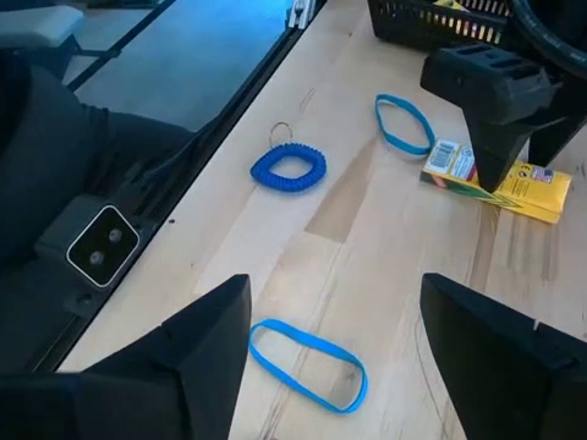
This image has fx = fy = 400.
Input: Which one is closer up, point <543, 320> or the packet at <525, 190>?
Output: point <543, 320>
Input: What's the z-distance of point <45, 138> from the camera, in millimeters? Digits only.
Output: 538
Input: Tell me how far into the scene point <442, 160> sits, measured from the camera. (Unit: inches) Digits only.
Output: 11.5
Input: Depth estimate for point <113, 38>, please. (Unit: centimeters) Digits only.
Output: 207.1
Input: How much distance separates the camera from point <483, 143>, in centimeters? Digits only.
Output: 24.6
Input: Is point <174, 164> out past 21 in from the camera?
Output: no
